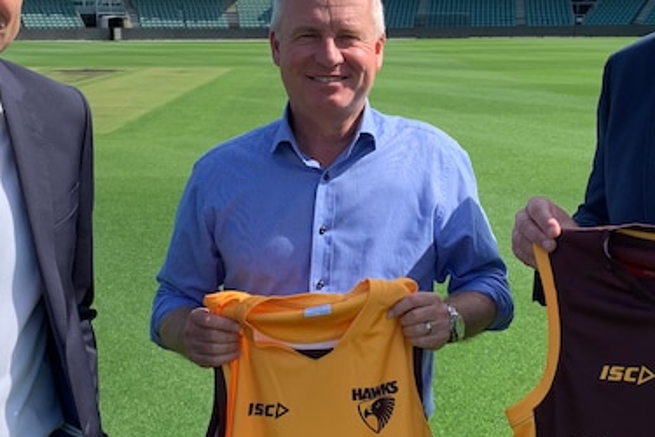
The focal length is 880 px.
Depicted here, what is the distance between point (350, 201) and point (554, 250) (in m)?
0.56

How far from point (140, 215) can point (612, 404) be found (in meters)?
7.31

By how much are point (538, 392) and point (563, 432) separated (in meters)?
0.11

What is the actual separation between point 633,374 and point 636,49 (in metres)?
0.95

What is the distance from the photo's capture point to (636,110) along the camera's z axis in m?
2.39

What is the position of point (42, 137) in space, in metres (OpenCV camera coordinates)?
(-0.73, -0.21, 2.25)

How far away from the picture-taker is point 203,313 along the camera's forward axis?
7.26ft

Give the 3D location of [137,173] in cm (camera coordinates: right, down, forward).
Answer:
(-239, -56, 1103)

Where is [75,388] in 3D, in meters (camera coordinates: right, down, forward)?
(-0.64, 0.43, 2.24)

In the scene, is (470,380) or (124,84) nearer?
(470,380)

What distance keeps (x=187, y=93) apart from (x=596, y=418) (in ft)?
63.0

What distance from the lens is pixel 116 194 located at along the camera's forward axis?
9.85m

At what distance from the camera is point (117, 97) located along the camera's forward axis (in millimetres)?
20064

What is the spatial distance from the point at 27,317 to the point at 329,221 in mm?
812

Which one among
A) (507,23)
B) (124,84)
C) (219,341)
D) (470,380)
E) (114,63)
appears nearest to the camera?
(219,341)

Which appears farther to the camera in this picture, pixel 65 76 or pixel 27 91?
pixel 65 76

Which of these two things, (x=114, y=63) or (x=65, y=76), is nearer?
(x=65, y=76)

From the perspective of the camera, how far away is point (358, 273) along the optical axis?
2396mm

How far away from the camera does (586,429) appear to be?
6.99ft

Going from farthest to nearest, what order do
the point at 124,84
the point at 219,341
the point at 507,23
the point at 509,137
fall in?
the point at 507,23
the point at 124,84
the point at 509,137
the point at 219,341

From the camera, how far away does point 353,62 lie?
2292 millimetres

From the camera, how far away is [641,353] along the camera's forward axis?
2107 millimetres

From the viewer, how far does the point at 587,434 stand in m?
2.13
